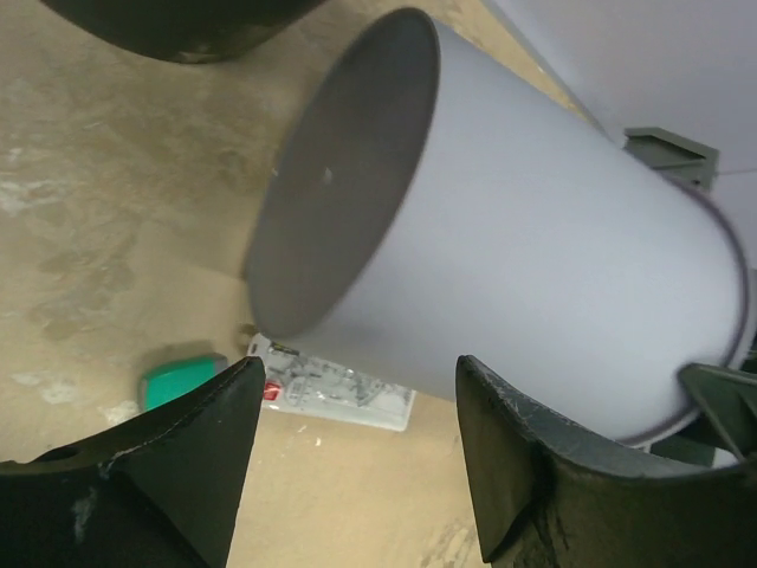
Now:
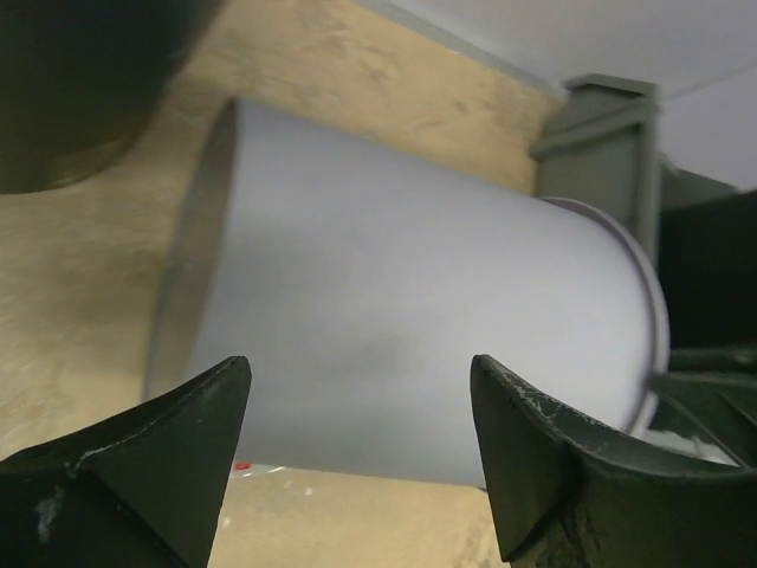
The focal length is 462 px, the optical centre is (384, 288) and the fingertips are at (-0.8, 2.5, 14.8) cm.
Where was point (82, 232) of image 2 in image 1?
[188, 114]
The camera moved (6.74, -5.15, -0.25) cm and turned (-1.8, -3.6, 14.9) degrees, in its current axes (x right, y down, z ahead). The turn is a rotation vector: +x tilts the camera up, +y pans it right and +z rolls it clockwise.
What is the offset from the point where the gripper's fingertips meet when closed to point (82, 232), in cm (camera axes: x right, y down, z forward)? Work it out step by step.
Match in image 1: (188, 114)
Lens distortion: small
Without the rotation = (188, 114) rotated by (1.8, 3.6, -14.9) degrees = (180, 154)
Parallax in x = 180 - 82 = 98 px
Pixels from centre = 180 - 384 = -204 px
Depth = (focal length * move right - pixels from centre * move ahead) / parallax = (462 * 6.74 - (-204) * (-0.25)) / 98 = (3113.88 - 51) / 98 = 3062.88 / 98 = 31.3 cm
Right of the camera ≈ -20.8 cm
Down from the camera ≈ -3.8 cm
From the fingertips = (right, down, depth) - fingertips = (-20.8, -3.8, 31.3) - (-0.8, 2.5, 14.8) = (-20.0, -6.3, 16.5) cm
Would the fingertips close on that exact spot? no
